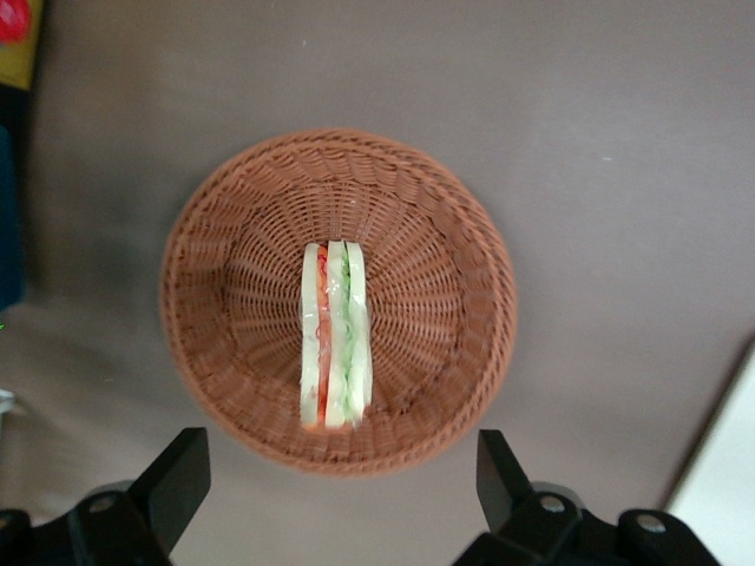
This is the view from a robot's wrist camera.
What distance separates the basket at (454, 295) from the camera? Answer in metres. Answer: 0.40 metres.
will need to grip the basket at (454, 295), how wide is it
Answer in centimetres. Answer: 29 centimetres.
